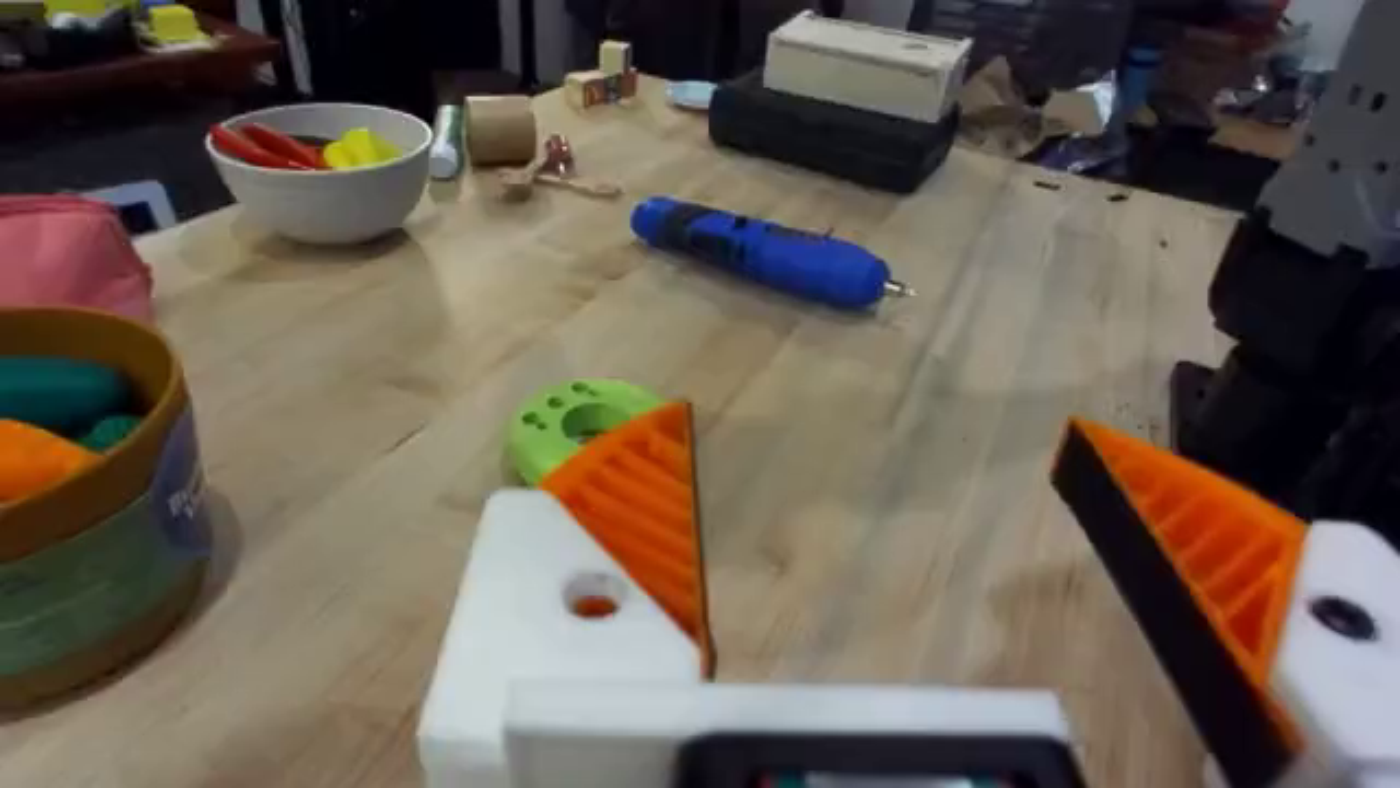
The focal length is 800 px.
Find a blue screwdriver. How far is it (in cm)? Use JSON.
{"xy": [766, 248], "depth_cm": 58.1}
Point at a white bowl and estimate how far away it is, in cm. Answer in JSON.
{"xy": [329, 182], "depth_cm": 53.6}
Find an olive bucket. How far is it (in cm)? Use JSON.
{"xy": [77, 537], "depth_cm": 26.1}
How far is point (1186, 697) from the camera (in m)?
0.16
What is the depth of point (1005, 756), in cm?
10.5
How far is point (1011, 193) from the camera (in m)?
0.82
